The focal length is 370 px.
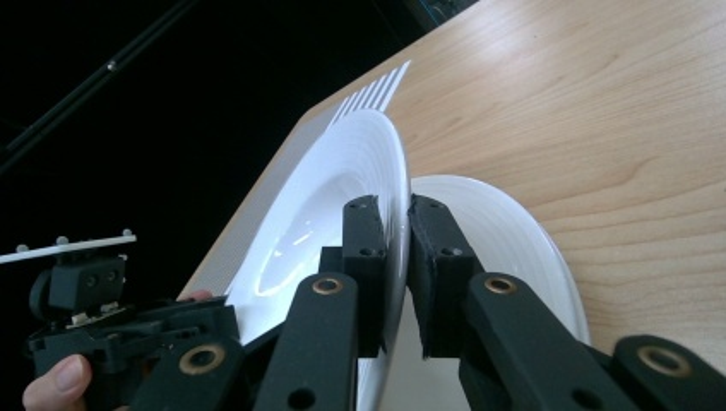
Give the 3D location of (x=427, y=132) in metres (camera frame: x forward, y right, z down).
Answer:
(0.347, 0.060, -0.067)

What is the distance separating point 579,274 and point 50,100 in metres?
1.32

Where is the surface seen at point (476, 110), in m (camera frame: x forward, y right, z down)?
(0.308, 0.095, -0.078)

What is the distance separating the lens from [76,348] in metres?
0.22

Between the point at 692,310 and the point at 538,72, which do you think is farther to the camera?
the point at 538,72

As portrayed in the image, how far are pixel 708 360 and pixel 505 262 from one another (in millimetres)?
66

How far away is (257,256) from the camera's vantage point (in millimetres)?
250

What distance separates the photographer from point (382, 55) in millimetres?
1503

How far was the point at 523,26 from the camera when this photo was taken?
34.4cm

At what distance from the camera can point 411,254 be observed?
9.0cm

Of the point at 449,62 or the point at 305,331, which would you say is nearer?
the point at 305,331

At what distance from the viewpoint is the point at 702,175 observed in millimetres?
153

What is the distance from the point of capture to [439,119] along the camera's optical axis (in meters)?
0.35

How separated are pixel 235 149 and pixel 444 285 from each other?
1.40 m

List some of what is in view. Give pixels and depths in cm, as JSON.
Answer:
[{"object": "top plate", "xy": [326, 213], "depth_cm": 21.5}]

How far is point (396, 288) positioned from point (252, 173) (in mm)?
1395

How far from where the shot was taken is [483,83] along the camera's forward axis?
0.33 m

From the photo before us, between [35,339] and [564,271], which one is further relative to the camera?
[35,339]
